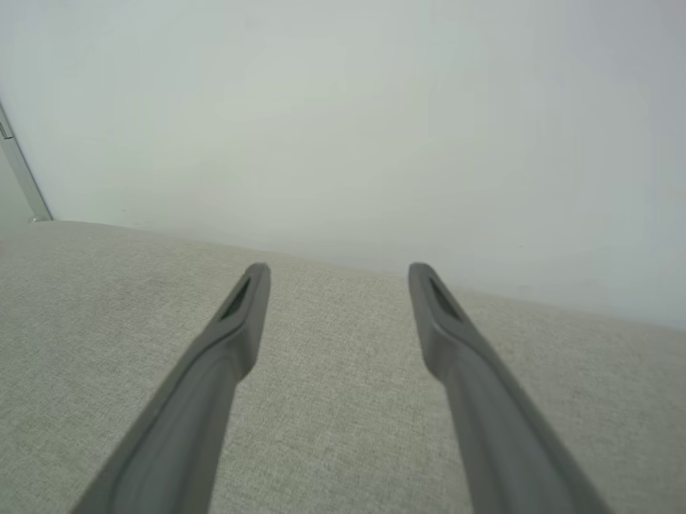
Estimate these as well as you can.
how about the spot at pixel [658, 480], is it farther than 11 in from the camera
No
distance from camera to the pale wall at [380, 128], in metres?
0.470 m
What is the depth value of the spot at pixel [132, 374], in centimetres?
24.5 cm
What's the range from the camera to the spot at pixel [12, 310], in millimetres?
312 mm
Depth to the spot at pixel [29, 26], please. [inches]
23.1 in
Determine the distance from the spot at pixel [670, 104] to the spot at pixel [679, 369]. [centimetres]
28.1 cm
